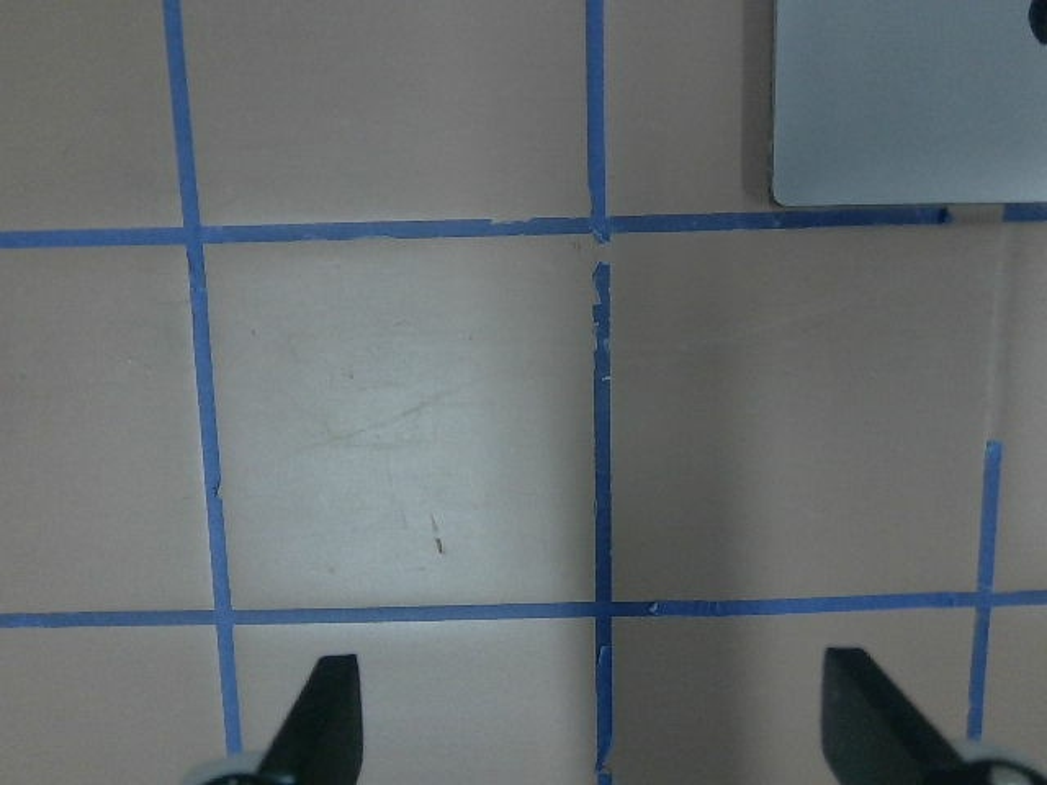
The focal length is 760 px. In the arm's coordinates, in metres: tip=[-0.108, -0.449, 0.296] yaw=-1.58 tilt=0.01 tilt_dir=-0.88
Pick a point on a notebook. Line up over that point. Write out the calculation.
Notebook: pixel (910, 98)
Spot straight below the gripper: (548, 435)
Offset right in the picture ≈ 0.208 m
Offset up in the picture ≈ 0.191 m
Picture right, in the arm's axes = (cos(yaw), sin(yaw)) = (cos(-1.58), sin(-1.58)) = (-0.009, -1.000)
Picture up, in the arm's axes = (-sin(yaw), cos(yaw)) = (1.000, -0.009)
Move = offset right * picture right + offset up * picture up = 0.208 * (-0.009, -1.000) + 0.191 * (1.000, -0.009) = (0.189, -0.210) m
Target = tip + move = (-0.108, -0.449) + (0.189, -0.210) = (0.081, -0.659) m
Distance to move = sqrt(0.189^2 + (-0.210)^2) = 0.283 m
Lined up already (within 0.02 m)? 0.283 >= 0.02, so no
